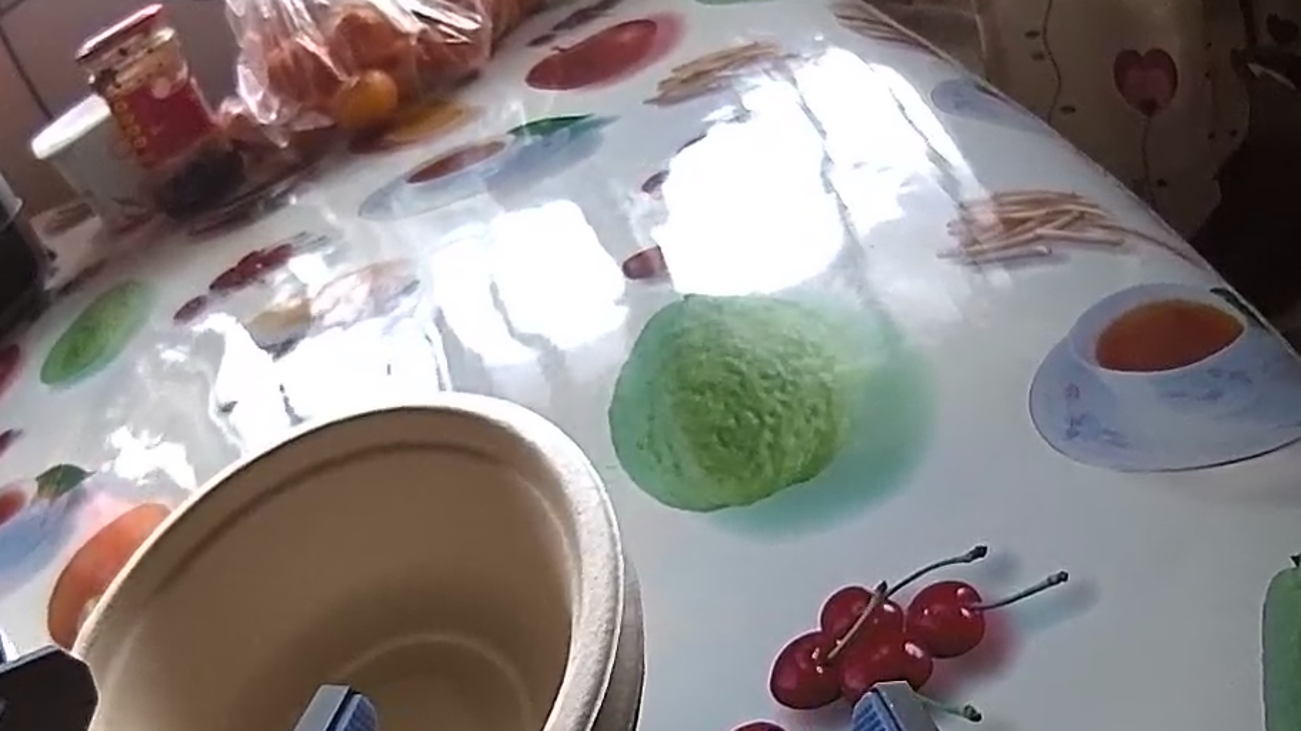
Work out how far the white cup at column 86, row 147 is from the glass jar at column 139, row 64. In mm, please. About 90 millimetres.
